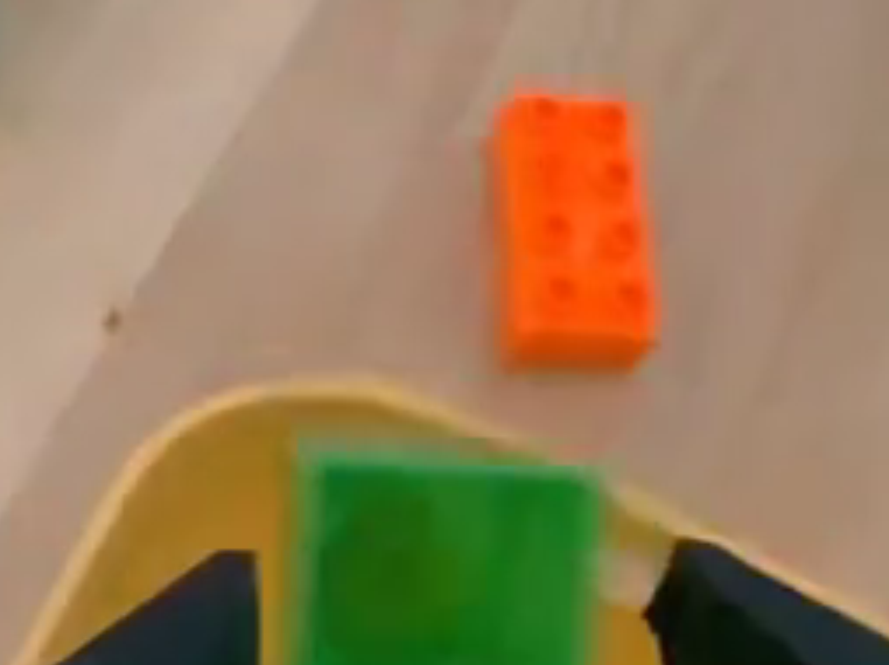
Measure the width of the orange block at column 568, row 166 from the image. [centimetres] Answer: 3.4 cm
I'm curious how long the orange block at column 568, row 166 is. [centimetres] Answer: 6.4 cm
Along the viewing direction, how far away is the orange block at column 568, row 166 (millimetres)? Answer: 263 mm
